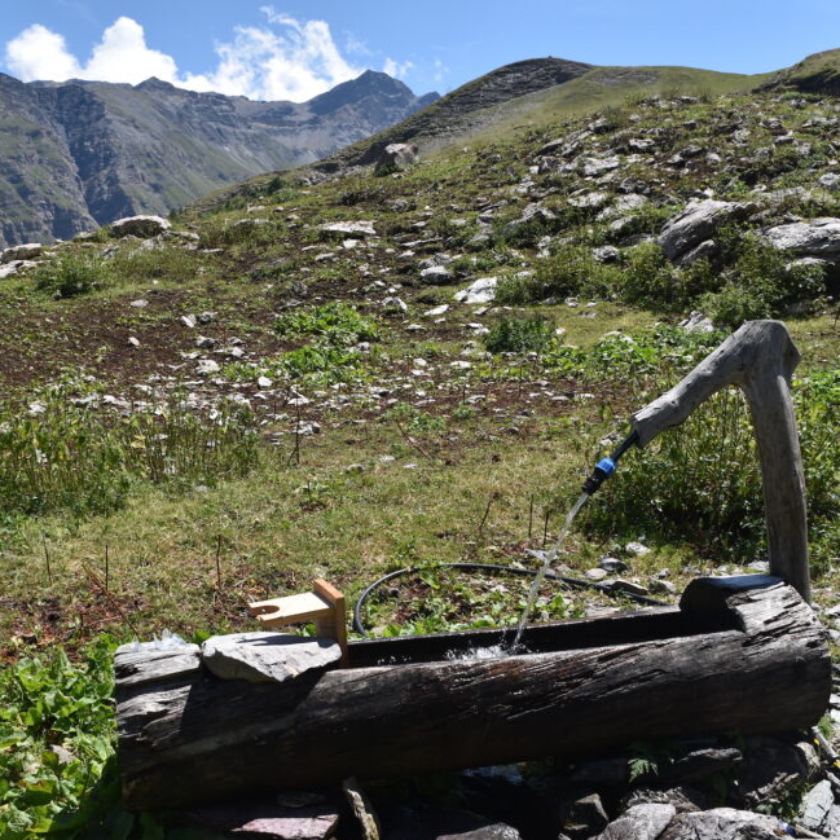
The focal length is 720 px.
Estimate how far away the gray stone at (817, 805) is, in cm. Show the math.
Edge pixels: (829, 780), (803, 828)
Real span ~ 24.4 cm
Span in pixels = sqrt((829 - 803)**2 + (828 - 780)**2) = 55 px
Depth = focal length * real span / span in pixels = 720 * 24.4 / 55 = 319.4 cm
